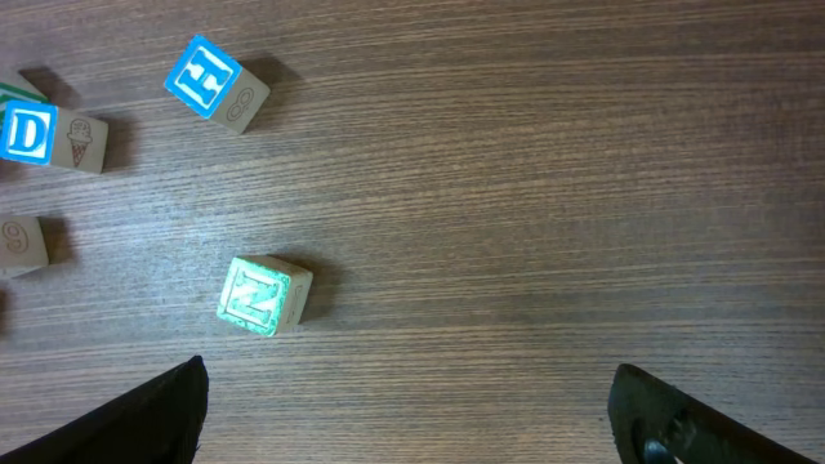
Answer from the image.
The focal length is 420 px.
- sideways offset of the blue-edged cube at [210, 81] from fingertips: 0.092 m left.
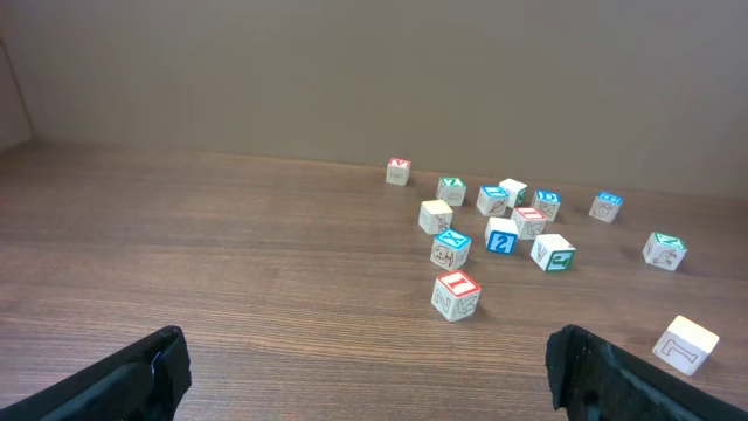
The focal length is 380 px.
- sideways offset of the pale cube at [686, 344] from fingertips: 0.256 m right.
